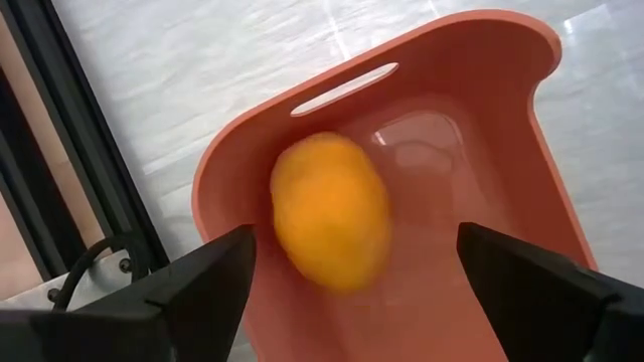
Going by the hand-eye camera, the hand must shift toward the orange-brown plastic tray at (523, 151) up.
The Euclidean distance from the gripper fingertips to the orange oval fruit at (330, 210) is 1.5 inches.
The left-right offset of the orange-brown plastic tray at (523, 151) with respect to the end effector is 3.1 inches to the right.
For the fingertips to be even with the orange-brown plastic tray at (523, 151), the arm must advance 1.8 inches.
